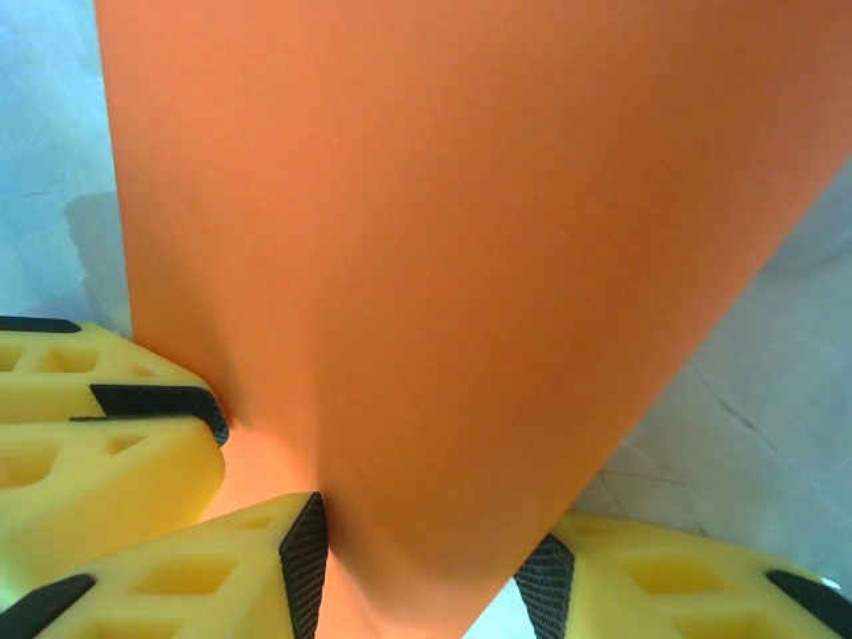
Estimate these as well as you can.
[request] Compute the x-y correction (end-effector frame, no approach) needed to point the gripper at the sheet at x=453, y=266. I need it in cm. Roughly is fine. Format: JSON Positive means right and down.
[reply] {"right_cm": 0, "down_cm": -5}
